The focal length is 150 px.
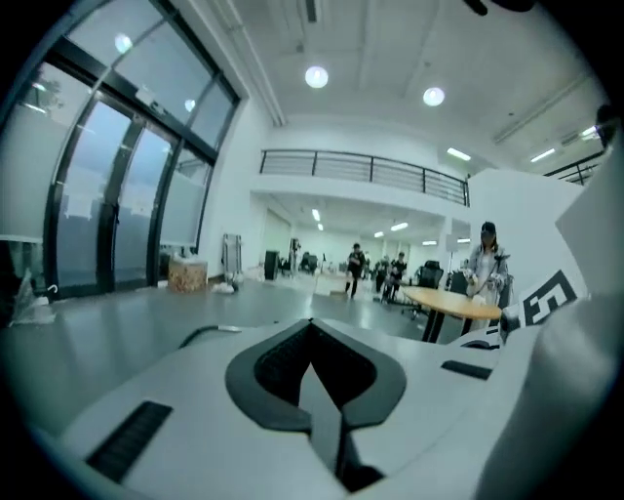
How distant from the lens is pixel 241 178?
3.133 m

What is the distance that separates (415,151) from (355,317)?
4.628 meters

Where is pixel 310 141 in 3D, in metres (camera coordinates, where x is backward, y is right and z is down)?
(-3.613, 0.016, -3.040)

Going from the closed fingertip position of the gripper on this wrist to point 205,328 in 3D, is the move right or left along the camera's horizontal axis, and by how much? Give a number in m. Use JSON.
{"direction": "left", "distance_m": 1.115}

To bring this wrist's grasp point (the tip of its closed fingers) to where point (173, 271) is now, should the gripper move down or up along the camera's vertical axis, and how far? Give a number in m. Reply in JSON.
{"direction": "down", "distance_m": 0.328}

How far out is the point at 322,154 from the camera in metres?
3.532

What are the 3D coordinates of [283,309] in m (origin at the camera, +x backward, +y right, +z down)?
(-2.270, -0.433, 0.975)

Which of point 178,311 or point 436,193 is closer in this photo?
point 178,311

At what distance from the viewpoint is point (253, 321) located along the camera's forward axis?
5.549 feet

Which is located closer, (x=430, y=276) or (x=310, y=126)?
(x=430, y=276)

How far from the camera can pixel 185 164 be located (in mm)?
1900

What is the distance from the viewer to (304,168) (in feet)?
11.787

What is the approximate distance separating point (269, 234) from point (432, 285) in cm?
503.0

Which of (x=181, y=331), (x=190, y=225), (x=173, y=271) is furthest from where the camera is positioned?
(x=190, y=225)

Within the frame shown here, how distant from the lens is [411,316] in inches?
92.27

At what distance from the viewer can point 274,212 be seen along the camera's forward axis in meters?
5.225

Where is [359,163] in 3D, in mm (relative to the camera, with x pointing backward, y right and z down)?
(-3401, 1275, -2212)

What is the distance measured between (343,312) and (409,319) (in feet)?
4.031

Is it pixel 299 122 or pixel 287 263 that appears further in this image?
pixel 287 263

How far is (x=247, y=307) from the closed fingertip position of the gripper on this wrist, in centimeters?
235.6

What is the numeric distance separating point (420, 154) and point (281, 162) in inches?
157.03

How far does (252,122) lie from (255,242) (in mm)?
3337

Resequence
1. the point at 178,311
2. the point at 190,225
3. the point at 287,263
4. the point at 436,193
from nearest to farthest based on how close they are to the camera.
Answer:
the point at 178,311 < the point at 190,225 < the point at 436,193 < the point at 287,263

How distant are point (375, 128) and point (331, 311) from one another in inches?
194.47

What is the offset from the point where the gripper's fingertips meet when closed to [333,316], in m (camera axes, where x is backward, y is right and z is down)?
(-2.095, 0.373, 1.027)

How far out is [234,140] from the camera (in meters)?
2.548

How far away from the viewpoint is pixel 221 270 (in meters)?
3.055
